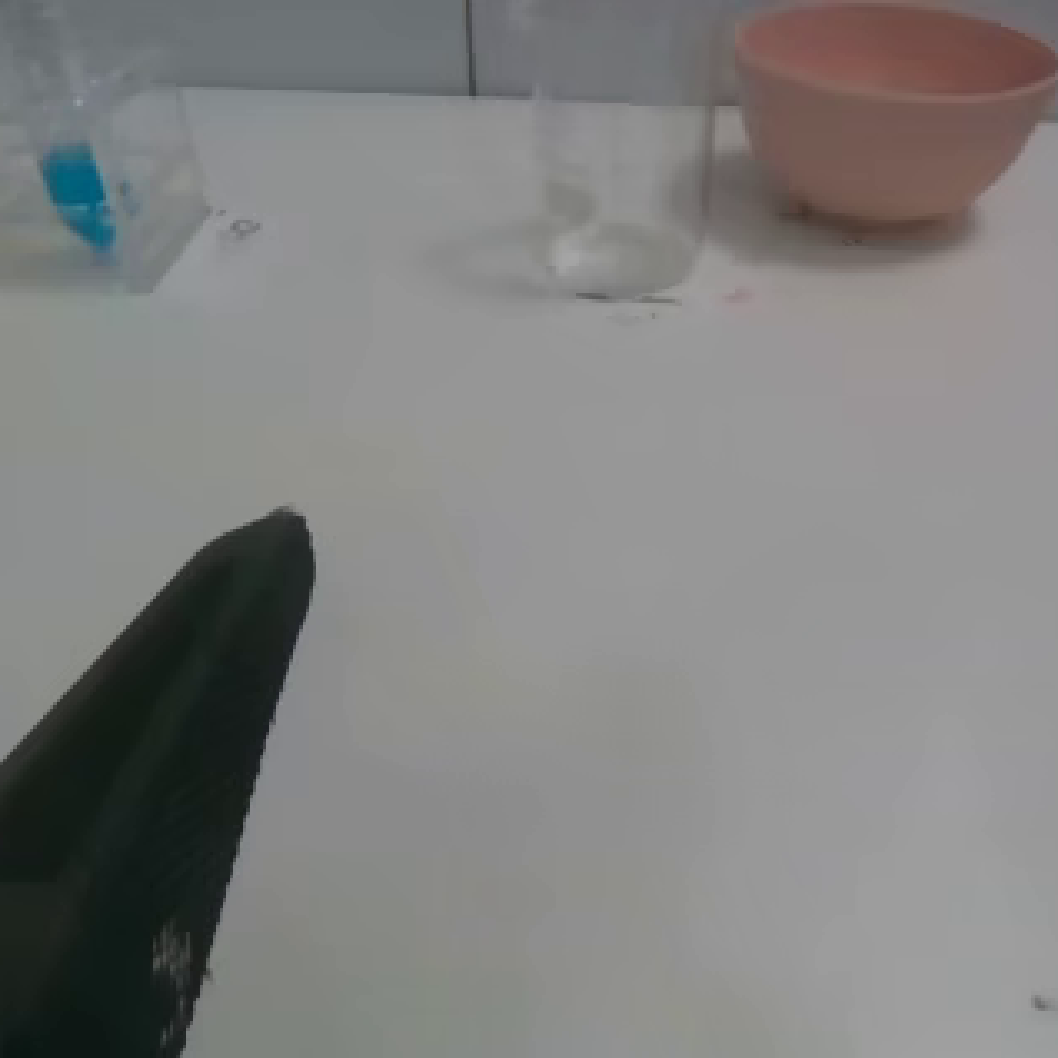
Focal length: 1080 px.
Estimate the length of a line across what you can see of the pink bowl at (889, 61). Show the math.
True size ≈ 12.7 cm
Edges: (743, 111), (1043, 111)
Size in the image = 1043 - 743 = 300 px
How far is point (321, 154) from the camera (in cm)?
56.8
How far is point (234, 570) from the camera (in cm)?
10.7
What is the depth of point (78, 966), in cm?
7.1
